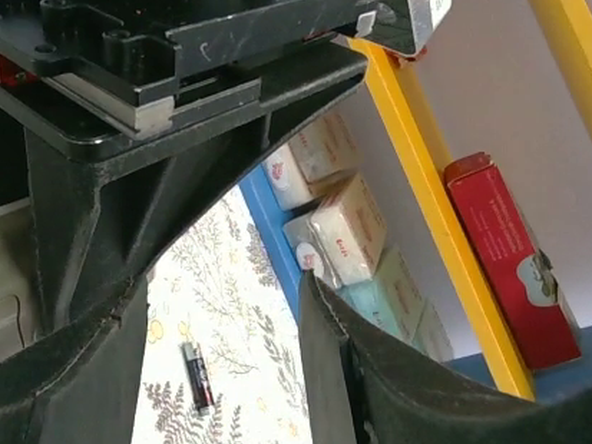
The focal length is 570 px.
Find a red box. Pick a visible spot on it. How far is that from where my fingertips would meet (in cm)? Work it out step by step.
Where the fingertips would meet: pixel (221, 288), depth ≈ 14.9 cm
Red box: pixel (518, 269), depth ≈ 46.1 cm
Ahead = object depth - fingertip depth = 46.1 - 14.9 = 31.2 cm
Right of the fingertips ≈ 24.1 cm
Down from the fingertips ≈ 2.6 cm
Straight-line distance = √(ahead² + right² + down²) = √(31.2² + 24.1² + 2.6²) = 39.5 cm
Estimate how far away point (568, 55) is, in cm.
42.2
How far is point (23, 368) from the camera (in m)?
0.086
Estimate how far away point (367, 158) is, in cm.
59.1
